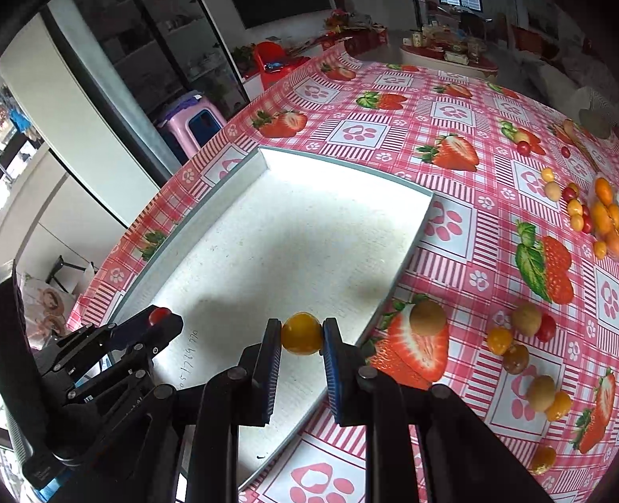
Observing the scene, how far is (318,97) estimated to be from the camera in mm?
395

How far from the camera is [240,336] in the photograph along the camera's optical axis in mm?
185

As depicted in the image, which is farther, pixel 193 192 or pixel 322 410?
pixel 193 192

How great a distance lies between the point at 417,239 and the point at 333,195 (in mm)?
103

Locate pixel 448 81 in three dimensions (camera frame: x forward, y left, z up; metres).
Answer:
(0.371, -0.304, 0.372)

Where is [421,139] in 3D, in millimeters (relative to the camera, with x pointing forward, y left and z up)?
(276, -148, 149)

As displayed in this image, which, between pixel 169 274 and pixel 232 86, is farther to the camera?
pixel 232 86

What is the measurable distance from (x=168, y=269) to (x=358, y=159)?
25.2cm

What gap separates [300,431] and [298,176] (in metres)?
0.251

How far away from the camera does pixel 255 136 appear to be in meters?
0.334

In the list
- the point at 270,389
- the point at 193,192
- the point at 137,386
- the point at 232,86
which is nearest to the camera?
the point at 270,389

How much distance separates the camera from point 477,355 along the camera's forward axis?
138 millimetres

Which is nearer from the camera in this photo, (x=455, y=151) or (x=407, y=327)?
(x=407, y=327)

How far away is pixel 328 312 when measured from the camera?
0.595 feet

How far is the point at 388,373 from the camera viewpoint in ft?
0.495

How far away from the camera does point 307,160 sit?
24.8 centimetres

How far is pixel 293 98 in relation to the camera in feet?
1.240

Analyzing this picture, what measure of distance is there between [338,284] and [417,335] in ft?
0.241

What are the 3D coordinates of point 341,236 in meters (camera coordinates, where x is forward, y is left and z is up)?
(0.216, -0.028, 0.013)

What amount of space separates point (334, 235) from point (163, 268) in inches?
7.20

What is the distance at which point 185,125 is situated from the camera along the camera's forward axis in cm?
107.7

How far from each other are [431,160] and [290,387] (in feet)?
0.910

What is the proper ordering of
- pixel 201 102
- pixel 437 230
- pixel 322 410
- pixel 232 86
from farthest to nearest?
pixel 232 86 > pixel 201 102 > pixel 437 230 > pixel 322 410
